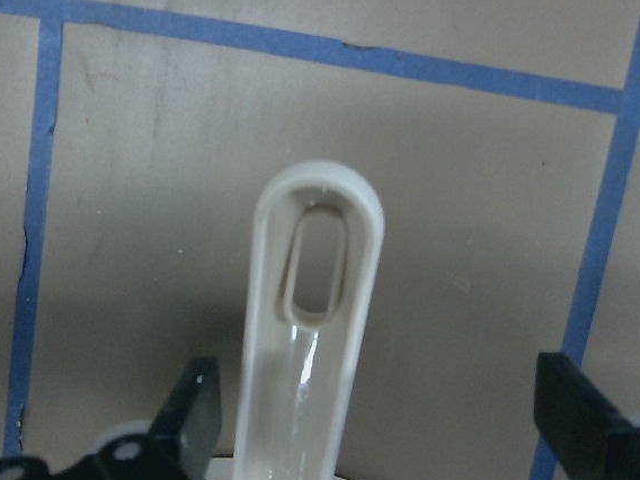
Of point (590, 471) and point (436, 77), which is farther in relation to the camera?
point (436, 77)

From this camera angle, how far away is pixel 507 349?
22.1 cm

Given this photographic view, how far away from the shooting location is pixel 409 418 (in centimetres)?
22.9

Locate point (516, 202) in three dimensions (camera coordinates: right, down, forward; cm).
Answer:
(8.0, -1.5, 21.2)

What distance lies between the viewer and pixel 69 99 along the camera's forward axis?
0.226 metres

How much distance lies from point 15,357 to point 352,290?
0.157 metres

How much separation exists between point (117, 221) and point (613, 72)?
212mm

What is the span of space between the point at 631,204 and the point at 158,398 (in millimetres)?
218

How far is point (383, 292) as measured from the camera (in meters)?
0.223

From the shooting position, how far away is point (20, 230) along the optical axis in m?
0.236

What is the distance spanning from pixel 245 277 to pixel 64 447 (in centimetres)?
11.9

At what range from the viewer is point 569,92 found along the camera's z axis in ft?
0.668

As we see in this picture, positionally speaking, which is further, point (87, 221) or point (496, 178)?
point (87, 221)

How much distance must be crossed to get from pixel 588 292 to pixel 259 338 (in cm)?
13.9

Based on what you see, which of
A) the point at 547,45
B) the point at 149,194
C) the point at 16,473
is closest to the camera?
the point at 16,473

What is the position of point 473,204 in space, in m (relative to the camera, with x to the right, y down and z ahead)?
(0.063, -0.015, 0.214)

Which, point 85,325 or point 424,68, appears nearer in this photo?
point 424,68

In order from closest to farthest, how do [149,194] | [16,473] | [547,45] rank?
[16,473]
[547,45]
[149,194]

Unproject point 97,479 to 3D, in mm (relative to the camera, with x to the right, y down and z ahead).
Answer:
(-38, 41, 93)

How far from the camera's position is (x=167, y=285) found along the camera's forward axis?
233 mm

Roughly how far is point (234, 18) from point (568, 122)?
140mm

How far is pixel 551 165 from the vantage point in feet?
0.683

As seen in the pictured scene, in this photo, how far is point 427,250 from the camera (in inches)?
8.60
